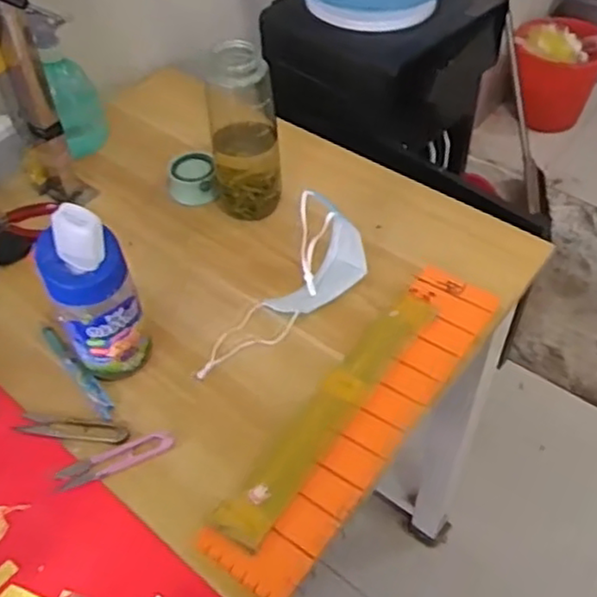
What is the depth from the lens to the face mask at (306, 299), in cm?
66.1
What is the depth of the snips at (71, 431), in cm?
59.4
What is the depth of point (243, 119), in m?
0.690
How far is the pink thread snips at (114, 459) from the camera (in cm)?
57.2
